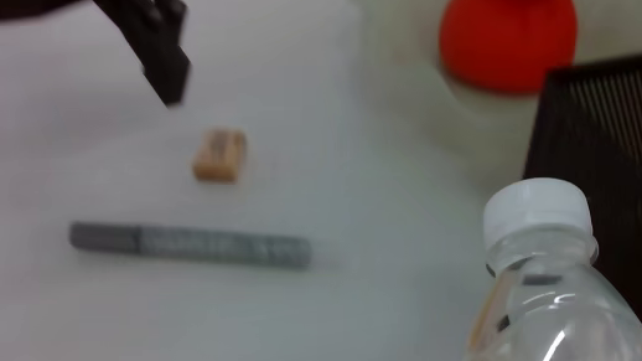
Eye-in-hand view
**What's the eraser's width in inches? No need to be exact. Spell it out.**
one inch

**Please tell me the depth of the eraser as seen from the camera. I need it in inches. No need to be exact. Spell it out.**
sixteen inches

